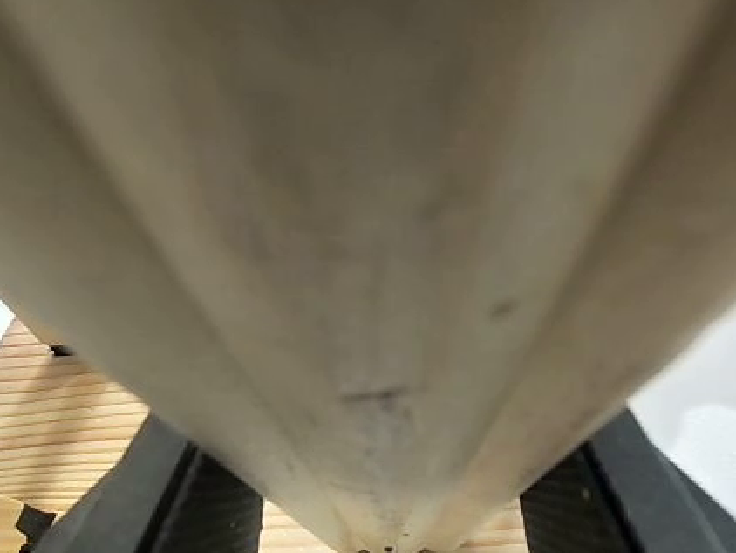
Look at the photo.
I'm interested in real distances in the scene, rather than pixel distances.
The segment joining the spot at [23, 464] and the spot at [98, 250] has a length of 207 mm.
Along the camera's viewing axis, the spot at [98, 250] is 35 mm out.
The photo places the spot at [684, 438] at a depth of 172 mm.
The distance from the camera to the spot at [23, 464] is 194 mm.
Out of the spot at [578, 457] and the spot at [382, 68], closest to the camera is the spot at [382, 68].
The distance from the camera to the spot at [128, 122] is 29 mm.
